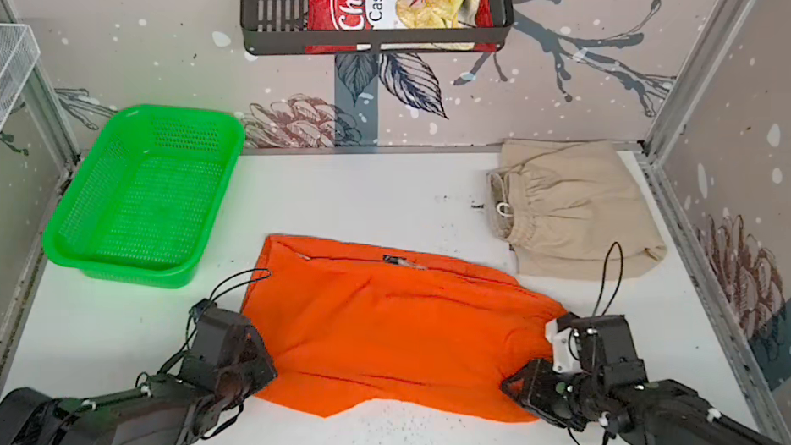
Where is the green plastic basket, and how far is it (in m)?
(145, 206), 1.150 m
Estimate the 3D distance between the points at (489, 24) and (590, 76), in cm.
34.9
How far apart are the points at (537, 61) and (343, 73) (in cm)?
36.0
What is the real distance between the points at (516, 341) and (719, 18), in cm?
64.2
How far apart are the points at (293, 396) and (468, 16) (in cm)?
60.9
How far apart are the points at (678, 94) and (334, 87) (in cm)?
64.2
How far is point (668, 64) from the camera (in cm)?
112.5
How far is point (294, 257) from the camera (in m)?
1.040
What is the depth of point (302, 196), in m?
1.166
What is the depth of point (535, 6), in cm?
103.7
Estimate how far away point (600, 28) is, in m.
1.080
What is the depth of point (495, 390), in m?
0.901
